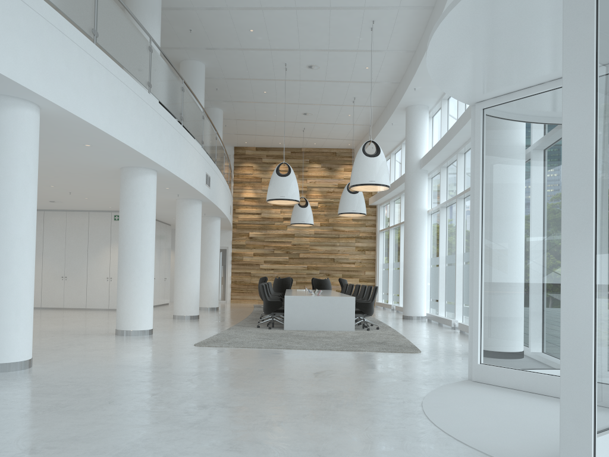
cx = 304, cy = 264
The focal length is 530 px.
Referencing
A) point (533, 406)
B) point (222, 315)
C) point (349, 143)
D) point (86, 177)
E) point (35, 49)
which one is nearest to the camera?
point (533, 406)

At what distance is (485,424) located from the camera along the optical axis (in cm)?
410

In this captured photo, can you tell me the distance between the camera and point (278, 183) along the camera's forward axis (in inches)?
530

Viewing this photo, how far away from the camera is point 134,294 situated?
9629mm

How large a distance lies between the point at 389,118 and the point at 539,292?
477 inches

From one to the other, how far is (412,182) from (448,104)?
2289 mm

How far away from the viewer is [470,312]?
19.6 feet

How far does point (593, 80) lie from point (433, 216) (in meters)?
12.9

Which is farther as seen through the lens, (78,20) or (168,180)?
(168,180)

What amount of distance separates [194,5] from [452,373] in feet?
29.6

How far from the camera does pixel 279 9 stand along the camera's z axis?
11.0 meters

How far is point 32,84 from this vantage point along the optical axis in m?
5.76

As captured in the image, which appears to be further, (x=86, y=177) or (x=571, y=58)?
(x=86, y=177)

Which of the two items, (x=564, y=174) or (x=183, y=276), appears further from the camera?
(x=183, y=276)

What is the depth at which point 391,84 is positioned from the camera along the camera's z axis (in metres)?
15.1

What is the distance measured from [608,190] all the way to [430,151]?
11.5 metres

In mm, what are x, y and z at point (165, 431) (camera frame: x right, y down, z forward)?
(-990, 1188, 3761)

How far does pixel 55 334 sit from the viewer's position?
960 centimetres

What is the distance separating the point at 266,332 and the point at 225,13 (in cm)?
678

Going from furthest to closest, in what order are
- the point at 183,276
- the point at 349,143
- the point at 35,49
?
the point at 349,143 > the point at 183,276 > the point at 35,49

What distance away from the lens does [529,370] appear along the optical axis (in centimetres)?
538

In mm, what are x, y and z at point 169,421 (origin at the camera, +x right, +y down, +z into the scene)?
(-1033, 1194, 4025)

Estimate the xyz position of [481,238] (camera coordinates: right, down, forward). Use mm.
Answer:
(1971, -298, 5874)
